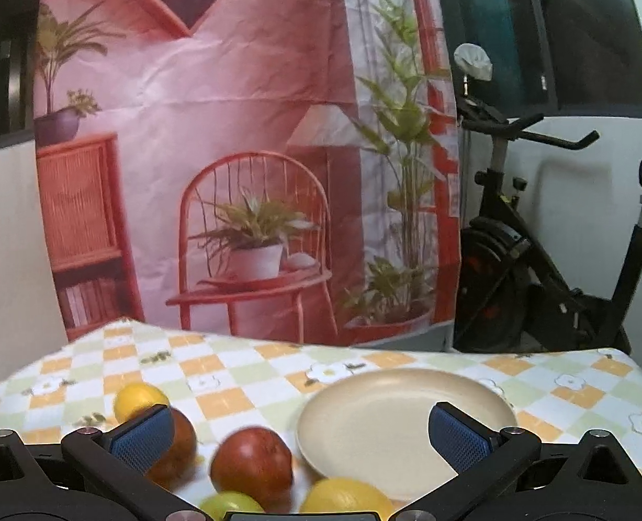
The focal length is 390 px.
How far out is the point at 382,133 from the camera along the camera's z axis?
1131 mm

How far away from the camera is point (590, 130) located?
1.110m

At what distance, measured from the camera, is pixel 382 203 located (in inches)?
46.03

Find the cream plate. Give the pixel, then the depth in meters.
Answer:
[388, 420], 0.348 meters

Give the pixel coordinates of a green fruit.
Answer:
(231,506)

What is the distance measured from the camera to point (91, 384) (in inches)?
17.32

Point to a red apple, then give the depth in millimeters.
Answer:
[252, 464], 233 millimeters

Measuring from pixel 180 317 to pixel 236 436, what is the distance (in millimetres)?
761

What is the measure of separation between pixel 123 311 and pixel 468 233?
1161 millimetres

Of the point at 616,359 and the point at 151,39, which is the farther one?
the point at 151,39

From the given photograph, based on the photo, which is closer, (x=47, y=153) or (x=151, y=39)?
(x=47, y=153)

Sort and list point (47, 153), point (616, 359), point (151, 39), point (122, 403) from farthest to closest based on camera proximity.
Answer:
1. point (151, 39)
2. point (47, 153)
3. point (616, 359)
4. point (122, 403)

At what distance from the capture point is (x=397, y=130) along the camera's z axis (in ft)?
3.785

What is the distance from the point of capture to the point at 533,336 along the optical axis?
1.203 metres

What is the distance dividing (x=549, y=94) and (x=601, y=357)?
4.455ft

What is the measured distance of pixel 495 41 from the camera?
1.601 meters

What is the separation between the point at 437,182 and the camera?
1.246 metres

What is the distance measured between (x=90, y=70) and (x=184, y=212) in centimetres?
45.3

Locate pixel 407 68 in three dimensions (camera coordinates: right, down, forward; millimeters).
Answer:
(282, -627, 1136)

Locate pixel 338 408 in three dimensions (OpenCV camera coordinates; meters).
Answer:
(0.018, 0.144, 0.362)
